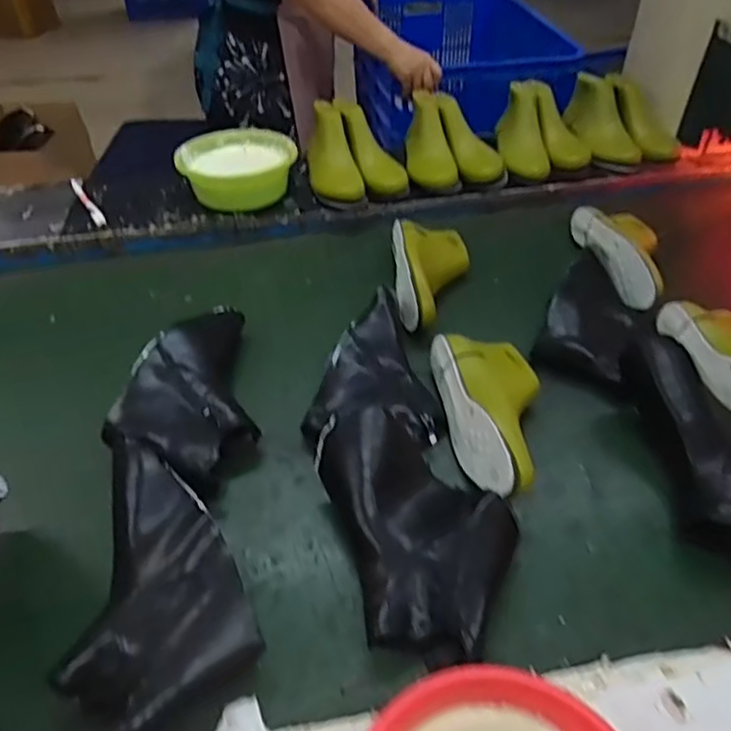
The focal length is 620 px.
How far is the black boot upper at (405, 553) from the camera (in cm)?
57.5
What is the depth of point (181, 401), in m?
0.690
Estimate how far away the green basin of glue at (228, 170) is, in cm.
103.7
